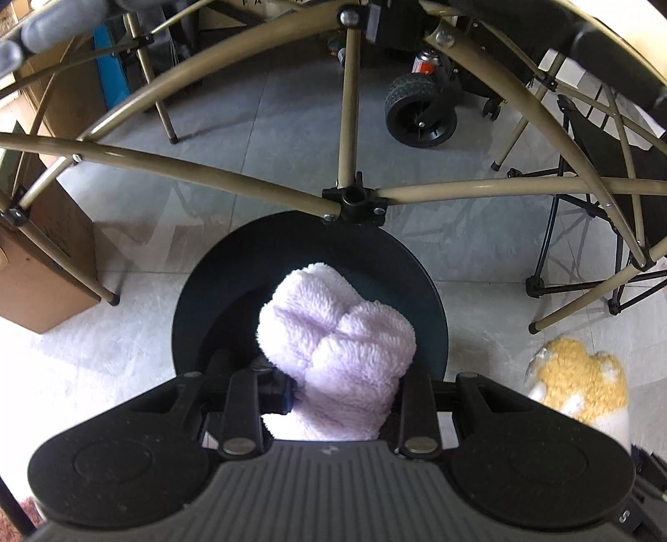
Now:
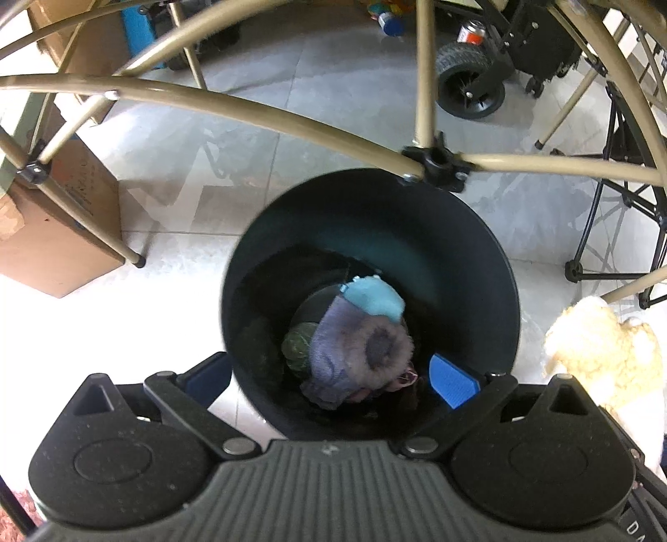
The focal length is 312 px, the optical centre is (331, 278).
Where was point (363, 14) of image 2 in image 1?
[324, 50]
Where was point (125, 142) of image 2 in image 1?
[100, 184]
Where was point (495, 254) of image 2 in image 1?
[423, 280]
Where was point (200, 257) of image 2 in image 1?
[170, 295]
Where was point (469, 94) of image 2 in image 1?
[422, 124]
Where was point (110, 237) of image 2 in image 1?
[86, 276]
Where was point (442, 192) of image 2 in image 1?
[364, 227]
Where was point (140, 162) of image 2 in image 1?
[115, 204]
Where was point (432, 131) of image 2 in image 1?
[352, 171]
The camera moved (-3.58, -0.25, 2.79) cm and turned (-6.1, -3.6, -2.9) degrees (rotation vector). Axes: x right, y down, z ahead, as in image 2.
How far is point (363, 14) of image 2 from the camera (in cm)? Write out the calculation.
In image 1: (324, 50)
Lens distortion: too large to triangulate
Depth: about 76.5 cm
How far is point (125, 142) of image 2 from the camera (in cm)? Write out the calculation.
In image 1: (100, 184)
Lens distortion: too large to triangulate
Depth: about 58.5 cm
